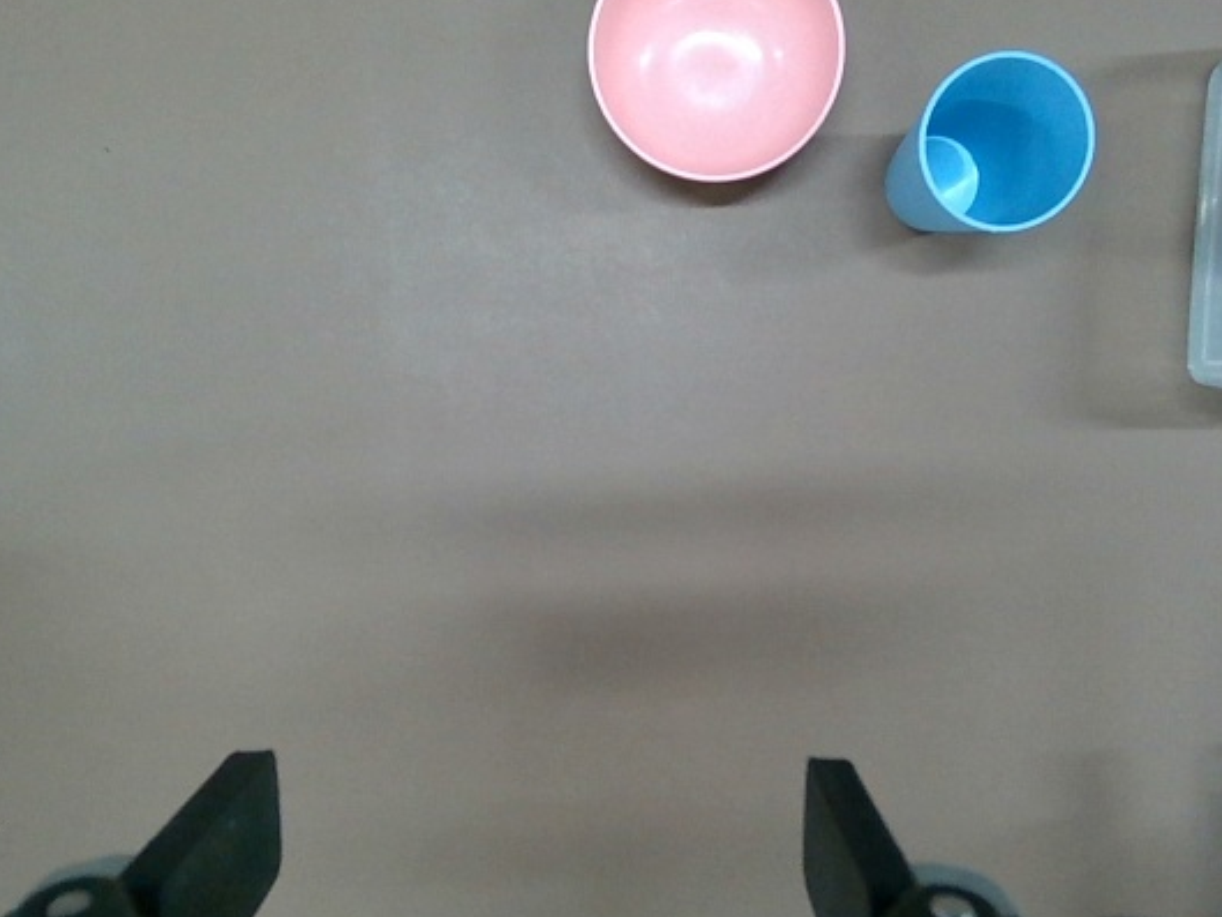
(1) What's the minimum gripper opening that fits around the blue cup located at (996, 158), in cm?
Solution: approx. 8.8 centimeters
